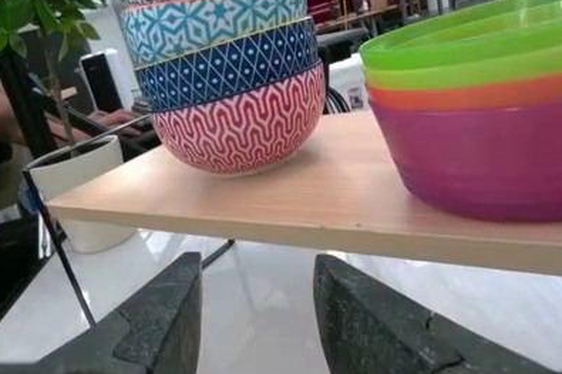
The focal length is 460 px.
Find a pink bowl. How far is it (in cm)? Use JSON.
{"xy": [231, 135], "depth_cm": 27.9}
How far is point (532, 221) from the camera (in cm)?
17.2
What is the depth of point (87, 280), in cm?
57.1
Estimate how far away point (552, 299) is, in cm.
33.3
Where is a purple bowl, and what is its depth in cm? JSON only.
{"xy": [557, 161], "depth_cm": 15.6}
